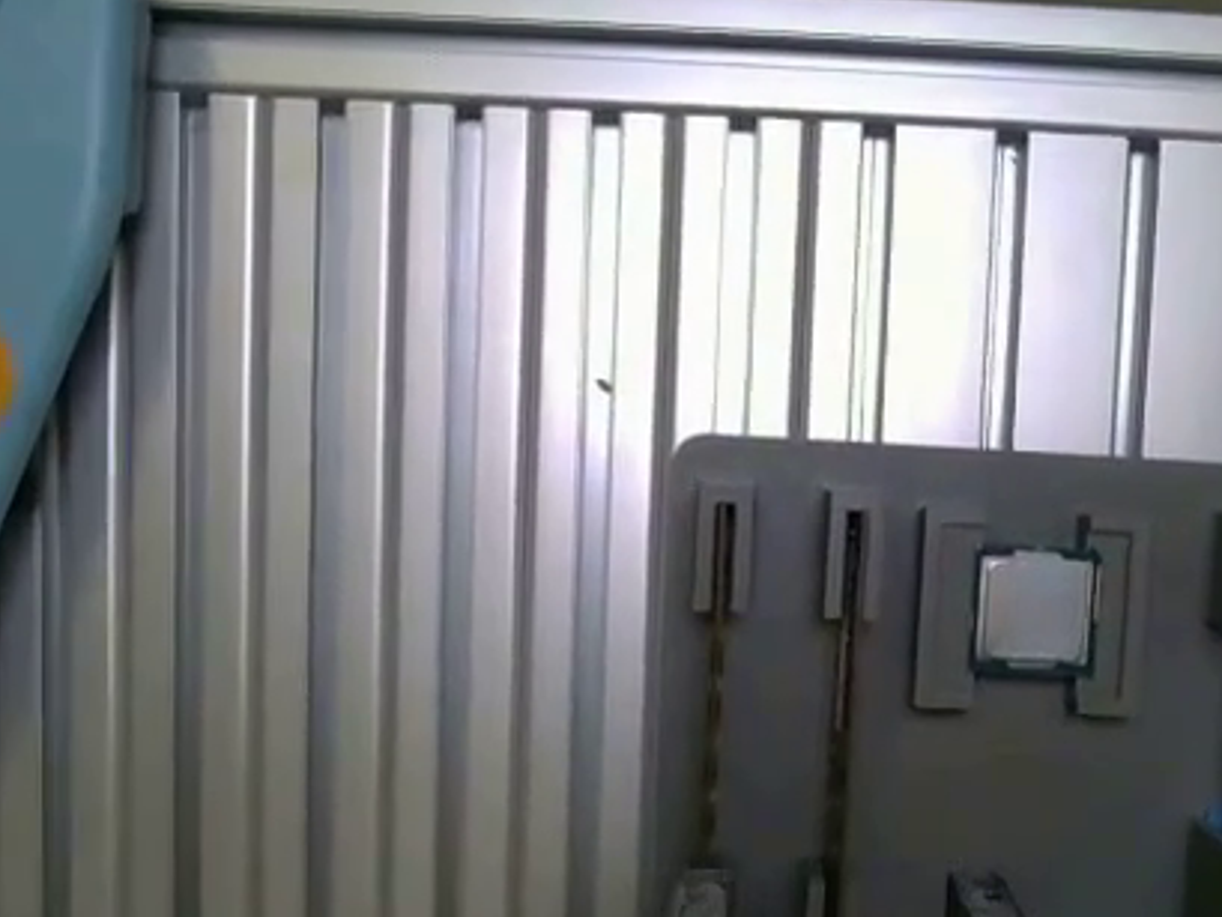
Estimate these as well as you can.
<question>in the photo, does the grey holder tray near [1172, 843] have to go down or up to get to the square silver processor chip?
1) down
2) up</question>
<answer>2)</answer>
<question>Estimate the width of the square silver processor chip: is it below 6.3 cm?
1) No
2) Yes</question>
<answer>2)</answer>
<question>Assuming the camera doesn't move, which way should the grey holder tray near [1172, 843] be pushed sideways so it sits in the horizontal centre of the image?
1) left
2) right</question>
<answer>1)</answer>
